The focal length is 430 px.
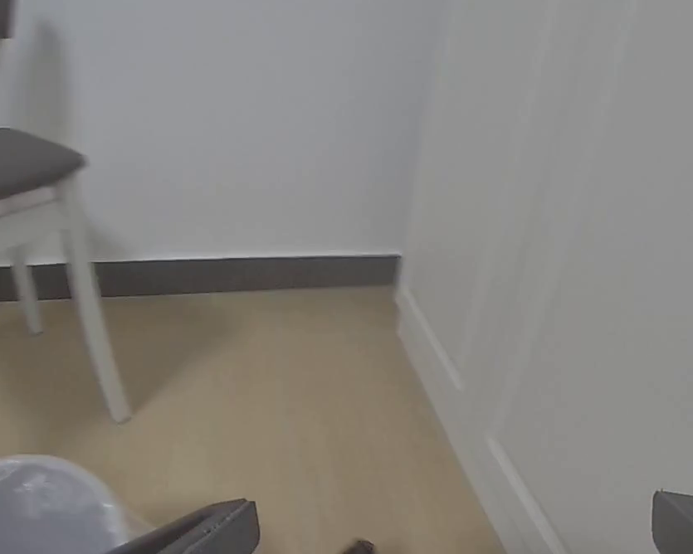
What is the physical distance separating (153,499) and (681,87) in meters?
0.779

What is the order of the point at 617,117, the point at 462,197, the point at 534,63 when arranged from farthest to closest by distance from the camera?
the point at 462,197, the point at 534,63, the point at 617,117

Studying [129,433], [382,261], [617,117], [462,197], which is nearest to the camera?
[617,117]

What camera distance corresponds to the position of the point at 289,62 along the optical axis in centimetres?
85.5

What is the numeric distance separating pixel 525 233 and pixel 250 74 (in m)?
0.682

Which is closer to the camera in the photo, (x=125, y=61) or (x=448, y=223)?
(x=448, y=223)

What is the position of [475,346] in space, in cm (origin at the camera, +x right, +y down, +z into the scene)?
(17.7, 9.7, 57.3)

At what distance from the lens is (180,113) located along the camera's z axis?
868 mm

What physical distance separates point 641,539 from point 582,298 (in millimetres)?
223

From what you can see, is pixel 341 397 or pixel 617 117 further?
pixel 341 397

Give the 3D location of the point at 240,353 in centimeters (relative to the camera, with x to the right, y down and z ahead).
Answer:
(-22.0, 15.5, 88.5)

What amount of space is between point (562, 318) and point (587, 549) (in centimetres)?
23.8

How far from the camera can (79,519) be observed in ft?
1.140

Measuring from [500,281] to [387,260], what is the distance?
631mm

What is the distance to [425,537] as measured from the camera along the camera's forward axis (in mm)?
543

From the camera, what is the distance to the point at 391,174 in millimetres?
1015

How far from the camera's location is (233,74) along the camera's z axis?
85.0 centimetres

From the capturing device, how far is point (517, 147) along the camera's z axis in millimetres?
457

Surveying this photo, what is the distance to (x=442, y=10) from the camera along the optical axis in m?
0.836

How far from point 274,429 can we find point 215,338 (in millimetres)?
284

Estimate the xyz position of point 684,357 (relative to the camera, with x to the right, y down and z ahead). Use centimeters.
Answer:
(23.7, 5.7, 24.1)

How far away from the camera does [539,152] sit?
415 millimetres

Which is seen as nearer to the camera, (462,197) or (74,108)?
(462,197)
